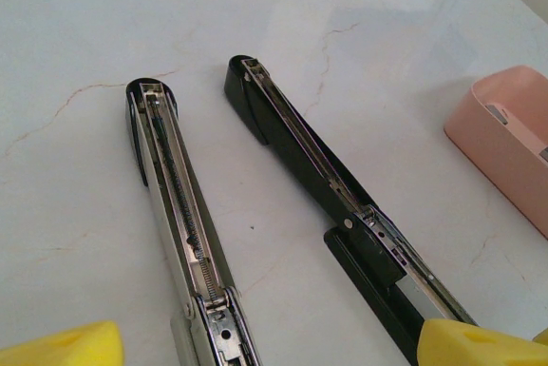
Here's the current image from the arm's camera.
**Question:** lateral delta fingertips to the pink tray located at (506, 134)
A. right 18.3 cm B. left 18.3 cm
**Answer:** A.

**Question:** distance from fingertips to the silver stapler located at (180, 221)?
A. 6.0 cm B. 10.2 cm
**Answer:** B.

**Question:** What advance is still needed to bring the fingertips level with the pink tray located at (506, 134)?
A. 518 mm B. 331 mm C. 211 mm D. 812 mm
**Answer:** C.

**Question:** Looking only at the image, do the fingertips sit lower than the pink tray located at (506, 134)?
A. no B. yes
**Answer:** B.

